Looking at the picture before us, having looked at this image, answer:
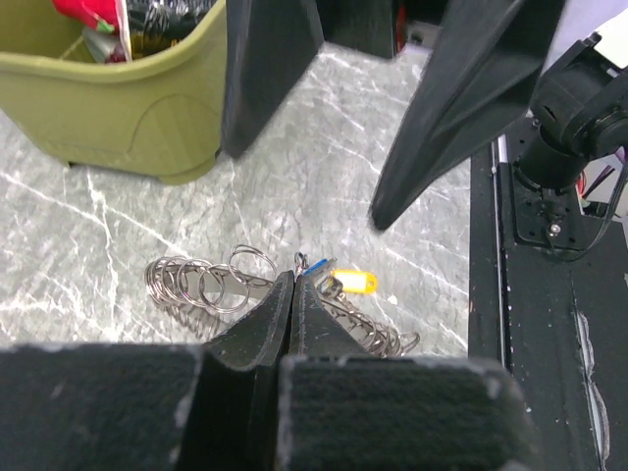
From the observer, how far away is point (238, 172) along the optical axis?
1.545 ft

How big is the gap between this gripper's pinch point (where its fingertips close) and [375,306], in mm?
238

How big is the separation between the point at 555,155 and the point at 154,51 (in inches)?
16.97

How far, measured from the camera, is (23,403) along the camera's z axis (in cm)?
3.1

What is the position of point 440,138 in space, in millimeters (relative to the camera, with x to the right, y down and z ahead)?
(42, -33, 127)

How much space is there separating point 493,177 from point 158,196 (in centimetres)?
40.2

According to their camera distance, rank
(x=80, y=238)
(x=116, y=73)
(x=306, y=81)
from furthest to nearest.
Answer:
1. (x=306, y=81)
2. (x=80, y=238)
3. (x=116, y=73)

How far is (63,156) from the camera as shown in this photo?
45.1 centimetres

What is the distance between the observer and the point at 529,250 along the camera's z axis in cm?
39.9

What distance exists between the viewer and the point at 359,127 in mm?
511

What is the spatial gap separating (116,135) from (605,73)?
1.477ft

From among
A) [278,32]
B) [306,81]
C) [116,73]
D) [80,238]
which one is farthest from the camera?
[306,81]

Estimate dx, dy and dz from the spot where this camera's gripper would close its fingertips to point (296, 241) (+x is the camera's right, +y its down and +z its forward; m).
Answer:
(-0.011, -0.013, 0.265)

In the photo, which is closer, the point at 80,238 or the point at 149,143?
the point at 149,143

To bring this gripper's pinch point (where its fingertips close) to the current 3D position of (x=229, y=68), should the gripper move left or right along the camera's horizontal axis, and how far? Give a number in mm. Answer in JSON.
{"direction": "left", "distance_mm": 27}

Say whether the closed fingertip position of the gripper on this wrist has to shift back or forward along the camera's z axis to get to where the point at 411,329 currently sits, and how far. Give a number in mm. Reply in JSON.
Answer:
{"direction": "forward", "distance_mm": 210}

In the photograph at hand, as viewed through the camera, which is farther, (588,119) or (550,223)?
(550,223)

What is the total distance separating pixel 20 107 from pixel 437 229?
1.465 ft

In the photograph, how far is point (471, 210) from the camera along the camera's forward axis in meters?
0.436

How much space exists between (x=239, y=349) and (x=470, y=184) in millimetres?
439

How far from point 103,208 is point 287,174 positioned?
0.720 ft

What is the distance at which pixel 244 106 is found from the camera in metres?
0.158

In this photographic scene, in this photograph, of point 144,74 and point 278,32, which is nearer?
point 278,32

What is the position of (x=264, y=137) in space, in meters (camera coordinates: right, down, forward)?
(-0.063, -0.131, 0.502)

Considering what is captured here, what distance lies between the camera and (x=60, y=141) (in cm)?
42.0

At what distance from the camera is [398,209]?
129mm

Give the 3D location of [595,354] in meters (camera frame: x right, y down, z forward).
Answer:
(0.252, 0.104, 0.338)
